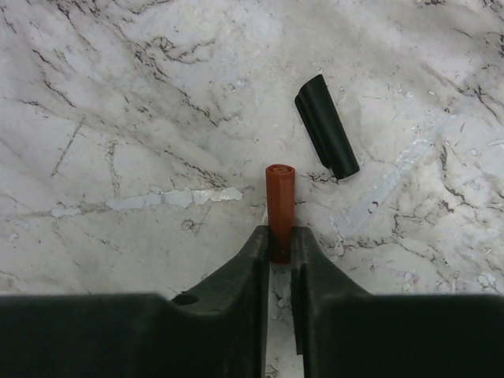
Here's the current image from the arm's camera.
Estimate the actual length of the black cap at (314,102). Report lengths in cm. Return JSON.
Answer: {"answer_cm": 4}
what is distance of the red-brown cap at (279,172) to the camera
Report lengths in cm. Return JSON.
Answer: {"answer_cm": 14}
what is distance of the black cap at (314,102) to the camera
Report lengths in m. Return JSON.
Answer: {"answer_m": 0.14}
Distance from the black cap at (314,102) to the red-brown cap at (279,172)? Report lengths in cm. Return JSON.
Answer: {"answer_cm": 3}
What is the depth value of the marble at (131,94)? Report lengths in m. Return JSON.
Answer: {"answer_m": 0.15}
